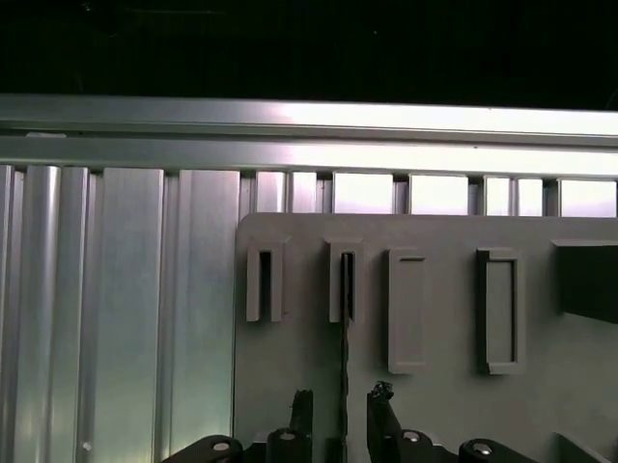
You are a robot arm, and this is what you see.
Work out how far pixel (104, 367) is from the camera's viewpoint. Report lengths in metres. Roughly is fine. Use a full sentence.

In camera coordinates, pixel (104, 367) has a depth of 0.19 m.

Work out how far pixel (277, 296) is from the camera's viewpoint. Report lengths in metres. Roughly is fine. Use a full sentence.

In camera coordinates, pixel (277, 296) has a depth of 0.17 m.

Work out how far pixel (55, 376) is from the camera's viewpoint. Report lengths in metres. Roughly is fine. Use a full sentence.

In camera coordinates, pixel (55, 376) has a depth of 0.19 m.

Work out how far pixel (519, 392) is from the camera's viewpoint. Report lengths in metres. Roughly is fine. Use a full sentence.

In camera coordinates, pixel (519, 392) has a depth of 0.19 m.

Work out how far pixel (41, 198) is from the camera's viewpoint. Report lengths in metres. Roughly is fine. Use a full sentence.

In camera coordinates, pixel (41, 198) has a depth of 0.19 m.

Work out how far pixel (81, 137) is from the camera's viewpoint. Report lengths in metres. Roughly is fine. Use a full sentence.

In camera coordinates, pixel (81, 137) has a depth of 0.19 m.

How far off is pixel (590, 133) from whoever took this picture in metres? Roughly is fine. Use a full sentence.

From the viewpoint of this photo, pixel (590, 133) is 0.20 m away.

